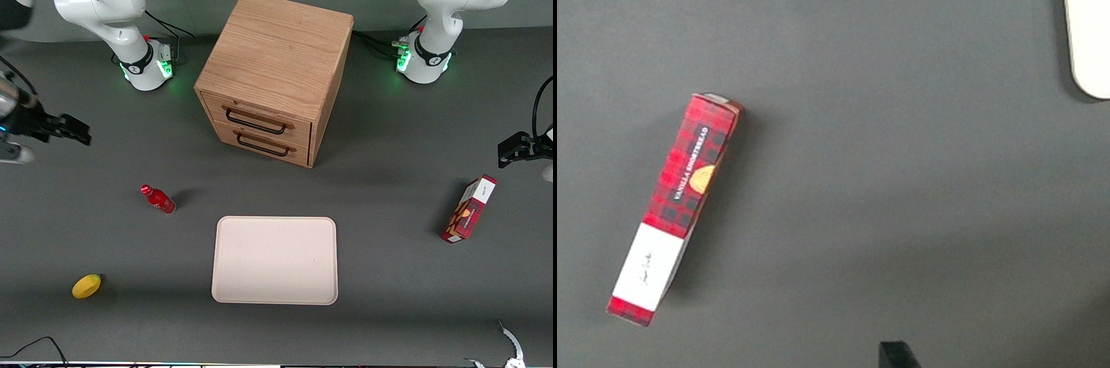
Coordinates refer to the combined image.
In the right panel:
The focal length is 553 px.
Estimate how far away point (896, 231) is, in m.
0.563
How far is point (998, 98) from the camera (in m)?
0.538
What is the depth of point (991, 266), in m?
0.566
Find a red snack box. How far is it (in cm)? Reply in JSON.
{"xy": [674, 208], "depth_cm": 47.6}
